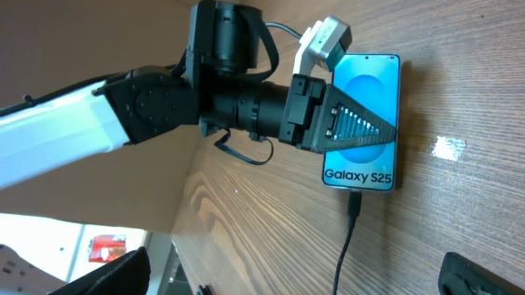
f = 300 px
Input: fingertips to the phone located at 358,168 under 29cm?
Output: yes
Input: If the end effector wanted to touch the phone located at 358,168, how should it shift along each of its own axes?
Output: right by 6.0cm, down by 6.2cm and forward by 18.9cm
